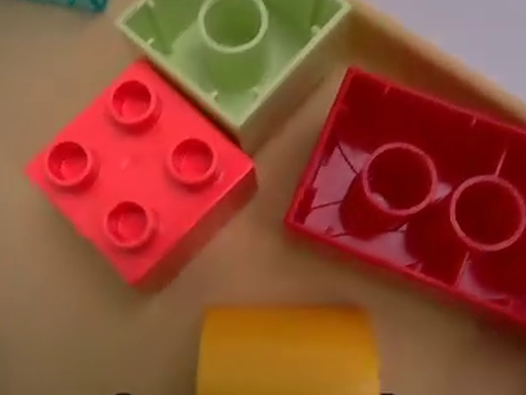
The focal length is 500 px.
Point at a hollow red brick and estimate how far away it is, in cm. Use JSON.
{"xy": [471, 212], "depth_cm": 9.4}
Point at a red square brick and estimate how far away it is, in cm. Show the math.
Pixel: (139, 173)
Endpoints: (81, 112), (208, 239)
Apparent size = sqrt((208 - 81)**2 + (239 - 112)**2) = 180 px
True size ~ 3.4 cm
Depth = focal length * true size / apparent size = 500 * 3.4 / 180 = 9.4 cm
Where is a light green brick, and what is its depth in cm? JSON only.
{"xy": [234, 32], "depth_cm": 10.2}
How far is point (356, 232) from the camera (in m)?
0.100
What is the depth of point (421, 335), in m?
0.105
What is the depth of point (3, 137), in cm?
11.7
